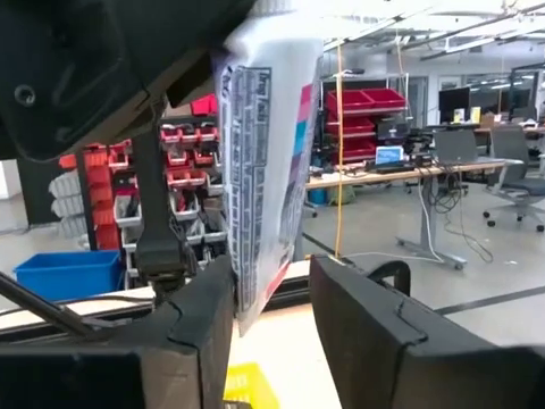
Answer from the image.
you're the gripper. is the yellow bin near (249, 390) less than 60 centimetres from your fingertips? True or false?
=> True.
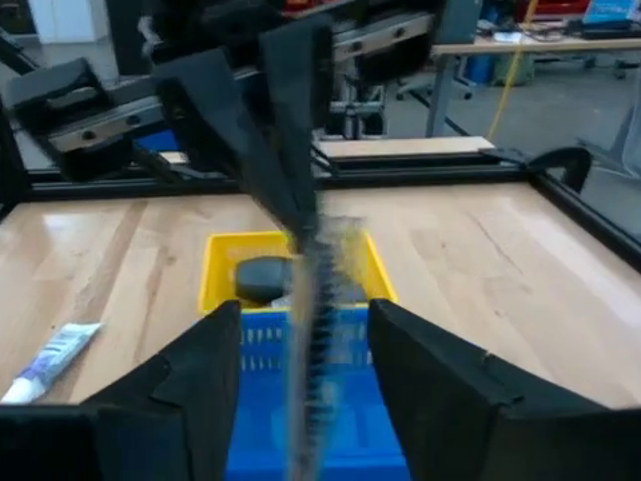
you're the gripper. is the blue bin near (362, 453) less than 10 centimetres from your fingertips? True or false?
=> False.
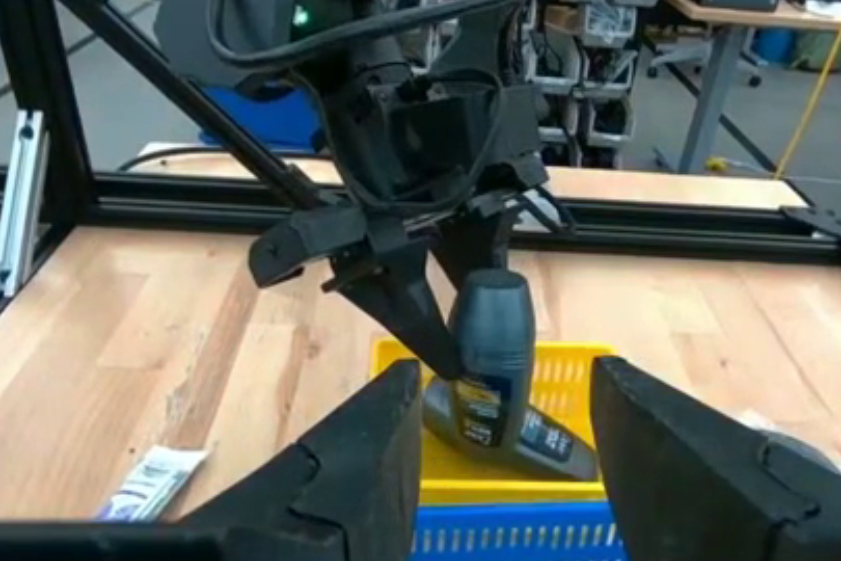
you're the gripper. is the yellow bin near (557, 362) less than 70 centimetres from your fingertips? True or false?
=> True.
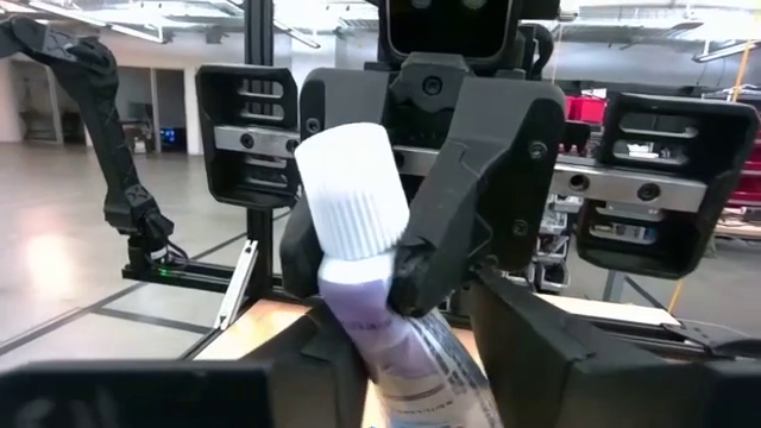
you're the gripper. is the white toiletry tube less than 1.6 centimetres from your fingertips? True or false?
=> False.
